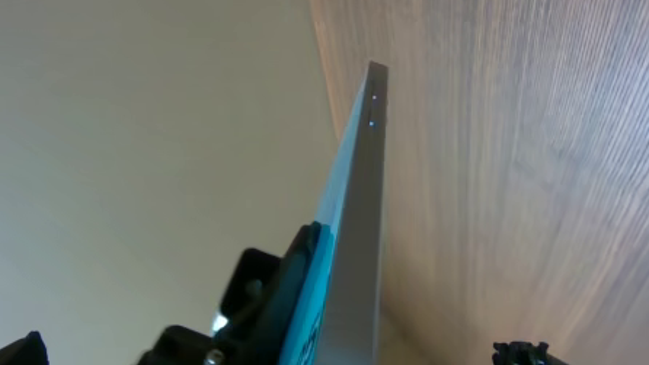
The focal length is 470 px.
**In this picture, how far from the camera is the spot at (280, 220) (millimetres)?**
It's 733 millimetres away.

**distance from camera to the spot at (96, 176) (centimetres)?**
Roughly 50.0 centimetres.

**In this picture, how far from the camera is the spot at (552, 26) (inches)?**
It's roughly 12.1 inches from the lens.

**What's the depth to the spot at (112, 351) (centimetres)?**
About 66.7 centimetres.

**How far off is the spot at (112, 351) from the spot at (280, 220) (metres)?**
approx 0.318 metres

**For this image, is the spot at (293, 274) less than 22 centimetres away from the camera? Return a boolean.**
true

